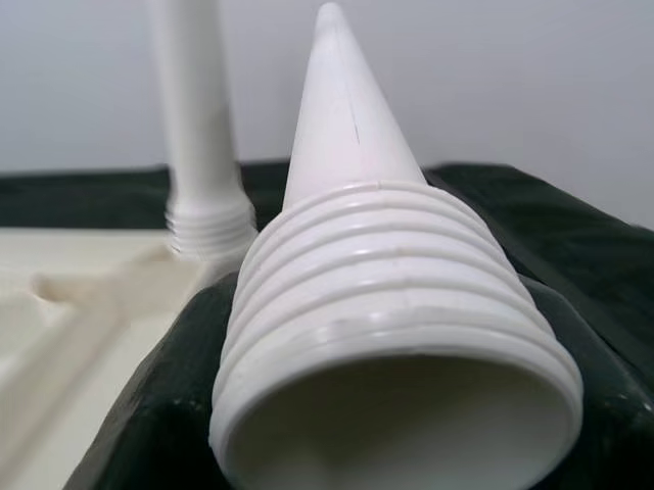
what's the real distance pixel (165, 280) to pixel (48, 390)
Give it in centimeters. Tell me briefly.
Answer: approx 6.5 cm
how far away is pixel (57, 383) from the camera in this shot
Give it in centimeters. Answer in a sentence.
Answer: It's roughly 16.3 cm from the lens.
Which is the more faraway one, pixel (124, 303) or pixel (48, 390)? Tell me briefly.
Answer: pixel (124, 303)
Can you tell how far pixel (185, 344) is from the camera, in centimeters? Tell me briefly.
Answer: Close to 6.2 cm.
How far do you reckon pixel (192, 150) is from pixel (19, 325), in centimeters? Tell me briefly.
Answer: ~11.2 cm
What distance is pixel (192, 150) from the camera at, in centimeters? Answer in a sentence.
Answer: It's roughly 21.1 cm from the lens.
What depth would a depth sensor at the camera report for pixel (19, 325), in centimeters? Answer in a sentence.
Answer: I'd say 18.3 cm.
